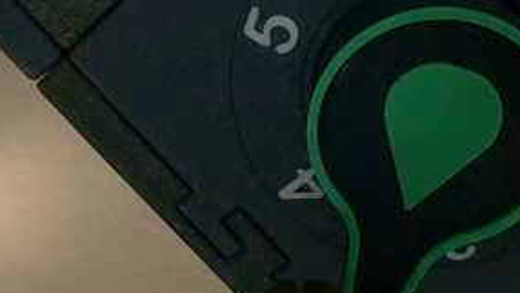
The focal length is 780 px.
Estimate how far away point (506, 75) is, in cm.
11.9
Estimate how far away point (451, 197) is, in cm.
12.9
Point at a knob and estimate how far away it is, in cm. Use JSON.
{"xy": [439, 130], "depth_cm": 12.5}
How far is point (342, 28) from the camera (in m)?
0.13
